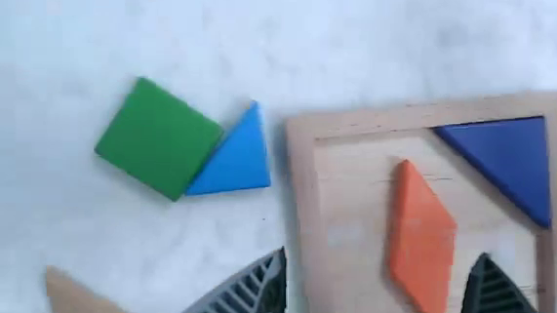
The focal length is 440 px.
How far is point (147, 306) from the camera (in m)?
0.180
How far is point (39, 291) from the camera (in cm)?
17.4
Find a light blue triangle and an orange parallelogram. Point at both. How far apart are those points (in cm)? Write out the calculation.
Light blue triangle: at (234, 158), depth ≈ 17.2 cm
Orange parallelogram: at (422, 243), depth ≈ 18.8 cm
Difference across the image ≈ 8.5 cm
Depth difference = 18.8 − 17.2 = 1.6 cm
Total distance = √(difference across the image² + depth difference²) = √(8.5² + 1.6²) = 8.6 cm
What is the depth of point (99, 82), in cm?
17.2
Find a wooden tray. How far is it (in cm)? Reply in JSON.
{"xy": [299, 197], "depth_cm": 18.4}
